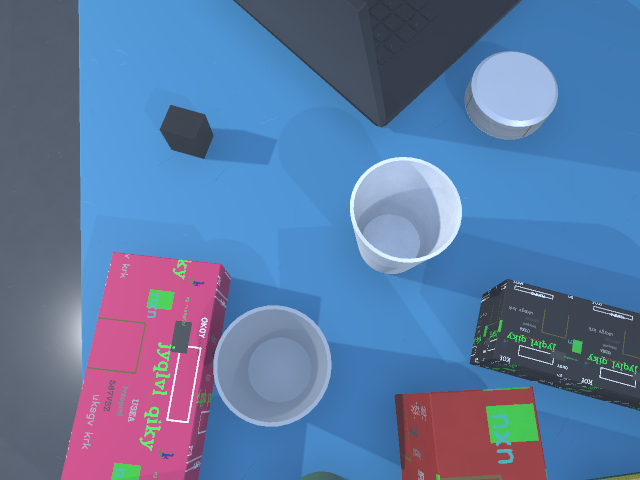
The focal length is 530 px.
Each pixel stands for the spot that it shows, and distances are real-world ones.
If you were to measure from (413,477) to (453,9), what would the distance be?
467 millimetres

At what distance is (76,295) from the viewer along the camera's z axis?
1329 millimetres

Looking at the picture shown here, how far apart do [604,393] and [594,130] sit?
26.9 cm

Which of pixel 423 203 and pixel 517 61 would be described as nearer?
pixel 423 203

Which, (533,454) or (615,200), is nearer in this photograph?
(533,454)

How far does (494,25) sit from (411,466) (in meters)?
0.458

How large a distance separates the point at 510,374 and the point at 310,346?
18.0cm

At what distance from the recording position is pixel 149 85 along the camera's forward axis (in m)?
0.562

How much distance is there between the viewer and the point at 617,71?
1.859 feet

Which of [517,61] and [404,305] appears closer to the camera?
[404,305]

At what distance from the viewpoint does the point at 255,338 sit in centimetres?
46.1

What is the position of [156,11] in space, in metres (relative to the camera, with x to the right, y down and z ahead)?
(-0.181, -0.252, 0.588)

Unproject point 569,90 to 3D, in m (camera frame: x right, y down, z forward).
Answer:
(0.262, -0.157, 0.560)

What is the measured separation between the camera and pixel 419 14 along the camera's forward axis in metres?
0.573

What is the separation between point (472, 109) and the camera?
0.533m

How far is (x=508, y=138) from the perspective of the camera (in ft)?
1.761

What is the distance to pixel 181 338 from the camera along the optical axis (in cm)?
43.4

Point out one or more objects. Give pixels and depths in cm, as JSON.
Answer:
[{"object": "cup", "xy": [272, 366], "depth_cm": 47.6}]
